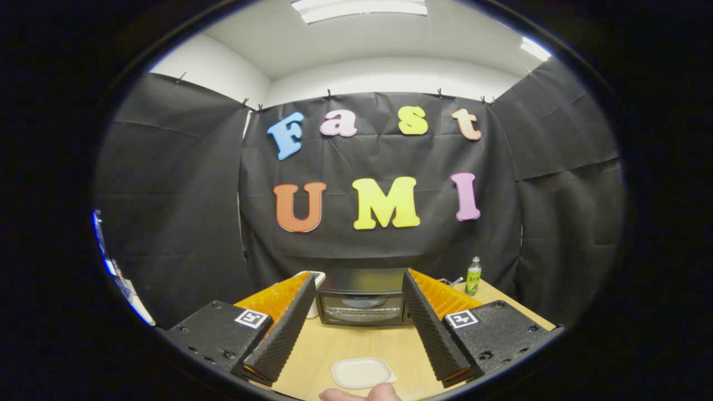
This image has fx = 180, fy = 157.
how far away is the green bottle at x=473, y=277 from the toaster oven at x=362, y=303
45.1 cm
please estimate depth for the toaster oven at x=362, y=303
43.5 cm
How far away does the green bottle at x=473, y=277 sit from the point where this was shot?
54.2 cm
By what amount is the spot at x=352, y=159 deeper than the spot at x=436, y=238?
14.6 cm
